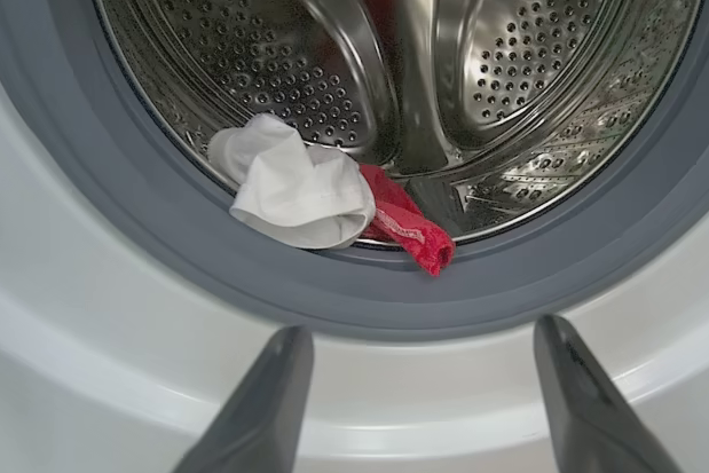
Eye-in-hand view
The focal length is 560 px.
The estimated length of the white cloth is 10 centimetres.
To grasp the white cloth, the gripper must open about 5 centimetres.
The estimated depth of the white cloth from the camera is 30 centimetres.
